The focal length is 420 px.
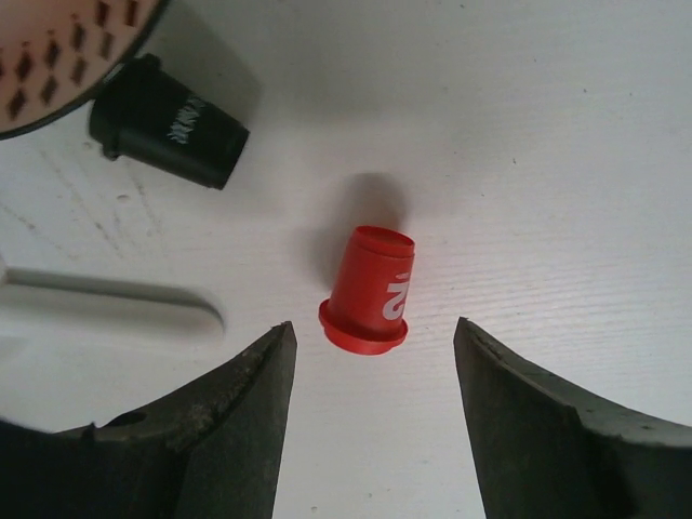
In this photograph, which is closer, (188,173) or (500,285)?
(188,173)

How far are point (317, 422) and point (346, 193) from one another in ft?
0.437

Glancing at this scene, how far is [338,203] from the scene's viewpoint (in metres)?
0.165

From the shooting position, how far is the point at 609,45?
0.432ft

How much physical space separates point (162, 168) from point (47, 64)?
4.1 centimetres

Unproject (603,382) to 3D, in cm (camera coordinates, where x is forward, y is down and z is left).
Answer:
(20.2, 5.8, -12.4)

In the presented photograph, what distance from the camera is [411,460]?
0.793 ft

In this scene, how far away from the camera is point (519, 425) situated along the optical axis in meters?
0.088

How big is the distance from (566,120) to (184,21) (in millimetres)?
131

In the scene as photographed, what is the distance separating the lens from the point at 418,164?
6.11 inches

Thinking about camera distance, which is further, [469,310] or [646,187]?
[469,310]

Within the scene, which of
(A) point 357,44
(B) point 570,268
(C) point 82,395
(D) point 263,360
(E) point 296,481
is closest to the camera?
(D) point 263,360

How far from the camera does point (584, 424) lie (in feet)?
0.209

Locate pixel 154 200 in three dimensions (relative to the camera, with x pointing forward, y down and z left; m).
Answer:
(0.170, -0.025, 0.078)

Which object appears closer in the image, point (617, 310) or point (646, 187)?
point (646, 187)

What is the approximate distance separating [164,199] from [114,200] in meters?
0.022

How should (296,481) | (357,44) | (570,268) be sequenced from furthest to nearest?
(296,481) → (570,268) → (357,44)

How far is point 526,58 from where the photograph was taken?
13.5 centimetres

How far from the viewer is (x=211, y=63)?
0.142m

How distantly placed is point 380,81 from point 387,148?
0.075 feet

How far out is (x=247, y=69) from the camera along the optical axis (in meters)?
0.143

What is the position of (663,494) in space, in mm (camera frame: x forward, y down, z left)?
(48, 27, -36)
